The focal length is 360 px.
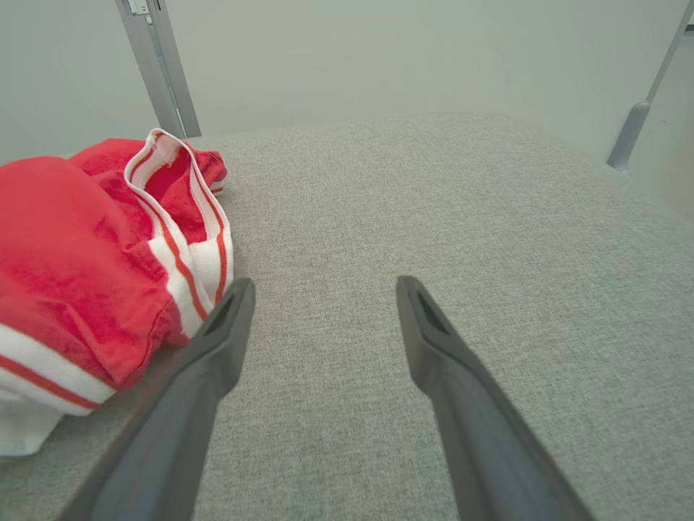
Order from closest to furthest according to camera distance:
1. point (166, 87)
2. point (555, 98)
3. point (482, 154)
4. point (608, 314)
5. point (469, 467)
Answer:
point (469, 467) → point (608, 314) → point (482, 154) → point (166, 87) → point (555, 98)

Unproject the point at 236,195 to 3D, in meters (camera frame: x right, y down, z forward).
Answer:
(-0.090, -0.053, 0.283)

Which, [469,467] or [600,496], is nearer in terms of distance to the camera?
[469,467]

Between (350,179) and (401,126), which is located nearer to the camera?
(350,179)

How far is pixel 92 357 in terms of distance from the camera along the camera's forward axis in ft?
0.399

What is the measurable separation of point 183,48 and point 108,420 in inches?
25.62

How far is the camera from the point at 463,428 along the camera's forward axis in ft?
0.227

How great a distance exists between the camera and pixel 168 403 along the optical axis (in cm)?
6.5

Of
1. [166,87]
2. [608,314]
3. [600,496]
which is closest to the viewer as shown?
[600,496]

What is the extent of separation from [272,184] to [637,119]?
101.3cm

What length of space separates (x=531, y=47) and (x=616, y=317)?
0.728 metres

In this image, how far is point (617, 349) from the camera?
0.635 feet

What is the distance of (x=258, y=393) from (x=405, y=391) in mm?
70

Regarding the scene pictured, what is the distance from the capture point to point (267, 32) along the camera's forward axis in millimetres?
607

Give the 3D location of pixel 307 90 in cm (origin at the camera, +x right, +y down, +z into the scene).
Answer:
(-7.6, -33.0, 68.3)

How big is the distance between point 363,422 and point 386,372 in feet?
0.089

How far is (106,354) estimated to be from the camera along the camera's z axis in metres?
0.124

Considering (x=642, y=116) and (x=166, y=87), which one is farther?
(x=642, y=116)

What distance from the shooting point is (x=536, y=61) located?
0.753 meters

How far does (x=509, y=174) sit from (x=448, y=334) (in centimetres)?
27.7

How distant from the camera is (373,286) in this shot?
21.5 cm

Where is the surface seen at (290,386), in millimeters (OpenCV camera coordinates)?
(-27, 60, 169)

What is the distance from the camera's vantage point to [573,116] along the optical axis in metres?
0.868
